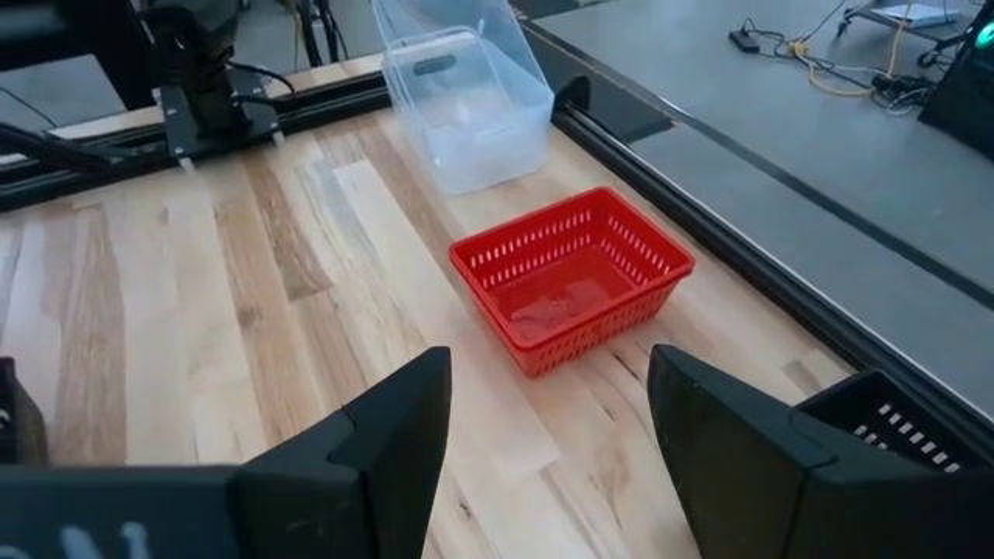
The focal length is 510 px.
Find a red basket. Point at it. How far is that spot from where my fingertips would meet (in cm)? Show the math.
Where the fingertips would meet: pixel (554, 372), depth ≈ 10.9 cm
Red basket: pixel (570, 272), depth ≈ 44.7 cm
Forward = object depth - fingertip depth = 44.7 - 10.9 = 33.8 cm
Right of the fingertips ≈ 4.7 cm
Down from the fingertips ≈ -3.0 cm
Straight-line distance = √(forward² + right² + down²) = √(33.8² + 4.7² + (-3.0)²) = 34.3 cm
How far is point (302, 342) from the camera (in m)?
0.412
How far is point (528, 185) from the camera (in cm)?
55.0
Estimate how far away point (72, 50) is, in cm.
84.9
